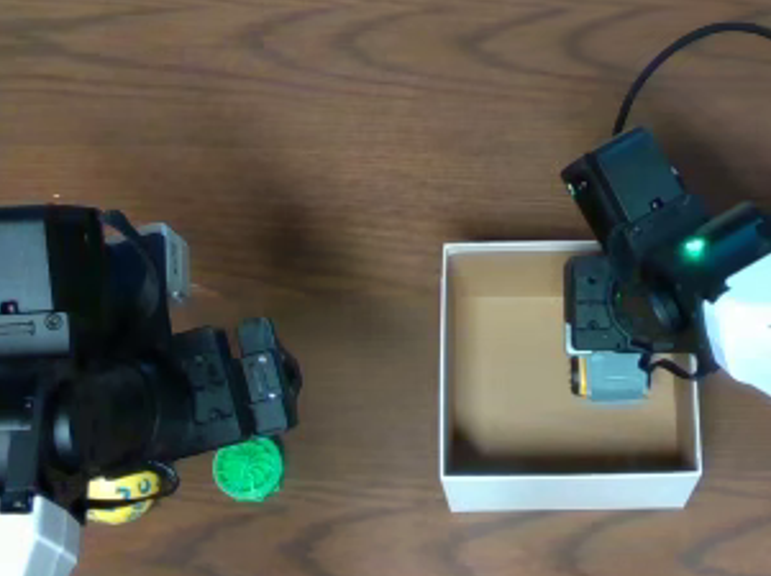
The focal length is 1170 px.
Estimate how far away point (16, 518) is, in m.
0.442
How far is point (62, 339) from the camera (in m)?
0.514
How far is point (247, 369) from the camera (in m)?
0.644
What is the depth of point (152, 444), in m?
0.602
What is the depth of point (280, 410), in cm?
64.0
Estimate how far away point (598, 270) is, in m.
0.796
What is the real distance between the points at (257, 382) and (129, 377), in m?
0.079
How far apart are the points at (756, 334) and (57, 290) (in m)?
0.329
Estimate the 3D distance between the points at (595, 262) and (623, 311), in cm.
5.9
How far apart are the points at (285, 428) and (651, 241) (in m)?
0.233
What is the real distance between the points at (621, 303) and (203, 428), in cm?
27.7
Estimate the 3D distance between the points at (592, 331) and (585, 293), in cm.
2.7
